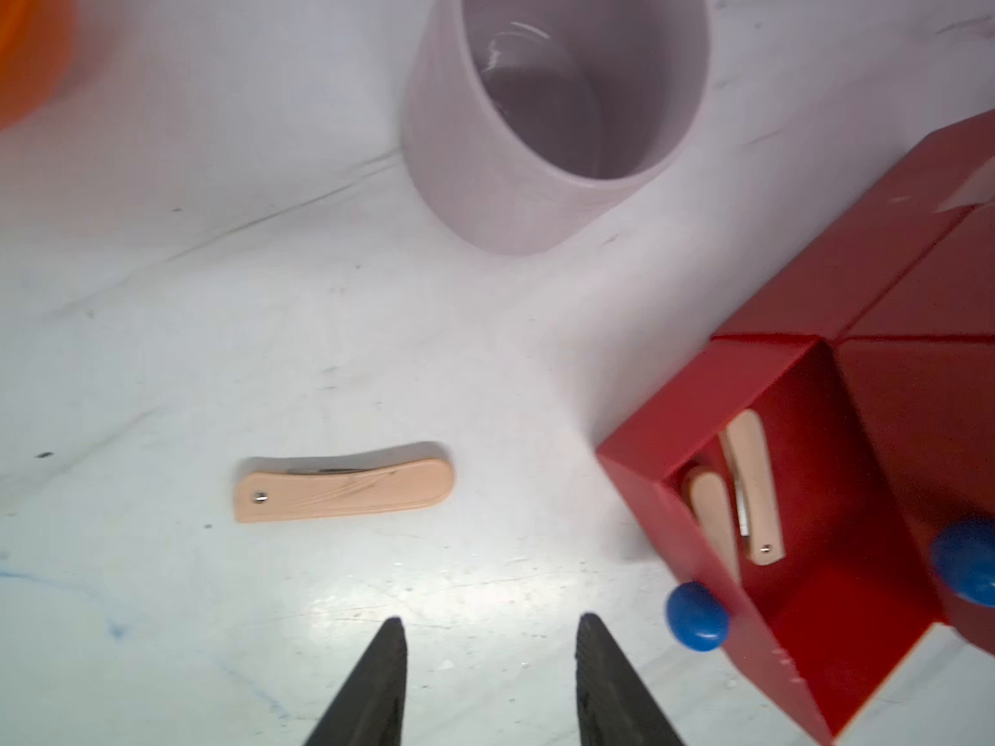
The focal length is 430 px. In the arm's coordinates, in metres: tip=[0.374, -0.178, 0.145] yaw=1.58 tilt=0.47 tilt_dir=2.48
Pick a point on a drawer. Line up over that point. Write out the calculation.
Drawer: at (820, 541)
Going straight down, the gripper lands at: (397, 473)
Gap right in the image ≈ 0.283 m
Gap up in the image ≈ -0.069 m
Image right, in the arm's axes = (cos(yaw), sin(yaw)) = (cos(1.58), sin(1.58)) = (-0.009, 1.000)
Image up, in the arm's axes = (-sin(yaw), cos(yaw)) = (-1.000, -0.009)
Move = gap right × image right + gap up × image up = 0.283 × (-0.009, 1.000) + (-0.069) × (-1.000, -0.009) = (0.066, 0.284) m
Goal = tip + move = (0.374, -0.178) + (0.066, 0.284) = (0.440, 0.106) m
Length of the move = √(0.066² + 0.284²) = 0.292 m
Lined up already (within 0.02 m)? 0.292 ≥ 0.02, so no
